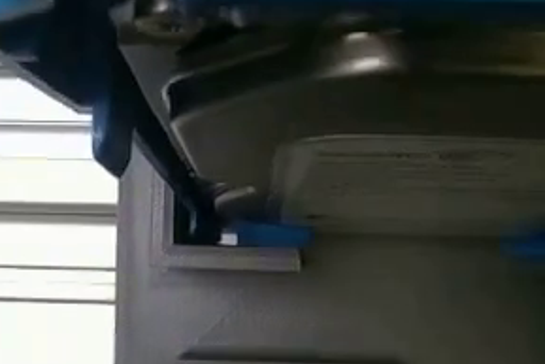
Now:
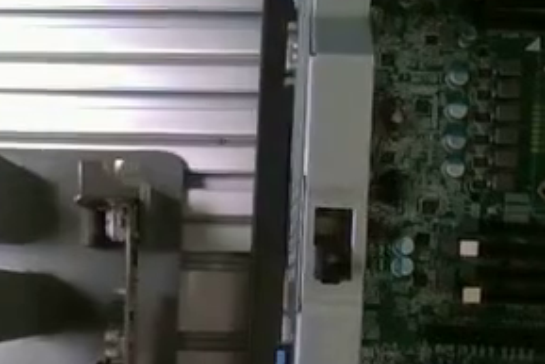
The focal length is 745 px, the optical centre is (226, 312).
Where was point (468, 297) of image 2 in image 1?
out of view
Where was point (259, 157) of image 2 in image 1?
out of view
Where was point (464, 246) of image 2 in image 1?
out of view
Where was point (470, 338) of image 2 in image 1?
out of view
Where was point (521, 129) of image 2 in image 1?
out of view
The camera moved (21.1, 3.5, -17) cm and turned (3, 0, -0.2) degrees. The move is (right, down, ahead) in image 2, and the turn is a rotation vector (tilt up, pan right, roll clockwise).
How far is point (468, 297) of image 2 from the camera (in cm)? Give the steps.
Match in image 1: out of view, so can't triangulate
Depth by eye ≈ 32.4 cm
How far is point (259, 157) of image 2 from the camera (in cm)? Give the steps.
Match in image 1: out of view, so can't triangulate
Depth by eye ≈ 34.5 cm
